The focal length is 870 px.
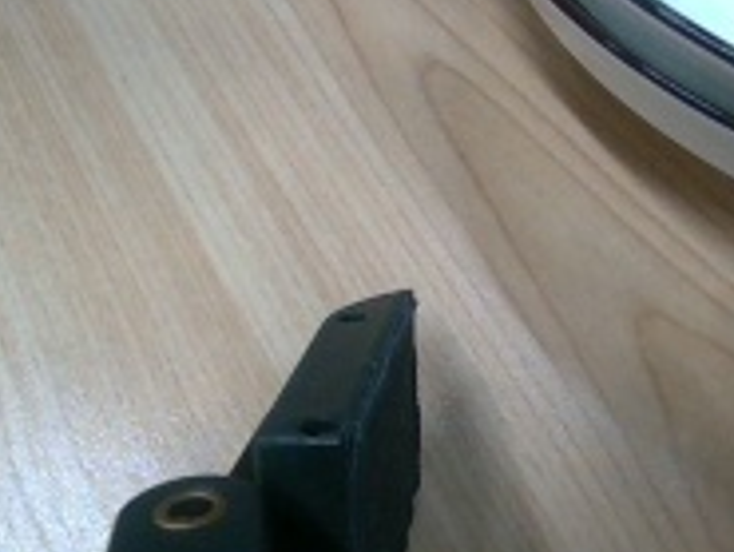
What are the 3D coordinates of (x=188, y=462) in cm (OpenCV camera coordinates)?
(-2.2, 2.4, 11.3)

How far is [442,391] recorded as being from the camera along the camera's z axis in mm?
114

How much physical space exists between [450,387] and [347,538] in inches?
1.87

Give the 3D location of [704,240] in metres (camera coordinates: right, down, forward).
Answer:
(0.049, -0.005, 0.121)

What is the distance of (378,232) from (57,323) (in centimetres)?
4.7

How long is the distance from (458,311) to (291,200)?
0.033m

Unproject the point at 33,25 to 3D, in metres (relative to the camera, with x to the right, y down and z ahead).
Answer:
(-0.058, -0.044, 0.166)

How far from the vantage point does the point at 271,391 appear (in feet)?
0.384

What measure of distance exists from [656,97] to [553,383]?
1.53 inches

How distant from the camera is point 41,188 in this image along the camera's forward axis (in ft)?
0.470

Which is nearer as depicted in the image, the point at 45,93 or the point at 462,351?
the point at 462,351

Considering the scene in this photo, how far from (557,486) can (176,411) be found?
0.051 meters

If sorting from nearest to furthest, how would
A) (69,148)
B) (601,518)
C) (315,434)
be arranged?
(315,434) < (601,518) < (69,148)

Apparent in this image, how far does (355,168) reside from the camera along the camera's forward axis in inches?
5.41

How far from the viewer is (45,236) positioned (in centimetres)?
13.8

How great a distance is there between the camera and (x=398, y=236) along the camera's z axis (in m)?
0.129

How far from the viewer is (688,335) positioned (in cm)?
11.3

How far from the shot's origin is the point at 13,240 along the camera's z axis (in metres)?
0.138

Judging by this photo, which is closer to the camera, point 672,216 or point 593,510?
point 593,510

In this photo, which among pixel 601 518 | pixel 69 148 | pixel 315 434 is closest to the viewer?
pixel 315 434

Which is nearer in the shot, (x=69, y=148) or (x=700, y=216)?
(x=700, y=216)

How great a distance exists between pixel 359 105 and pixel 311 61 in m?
0.013

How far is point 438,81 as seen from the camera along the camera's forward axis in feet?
0.477
